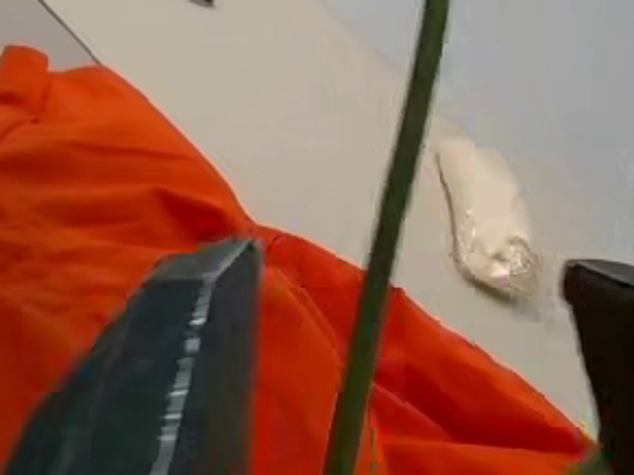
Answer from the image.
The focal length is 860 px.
Q: I want to know how far pixel (358, 33) is from the camera.
A: 0.797 m
Q: What's the depth to pixel (275, 188)?
A: 0.479 m
Q: Say how far pixel (314, 330) is from pixel (123, 101).
A: 0.158 m
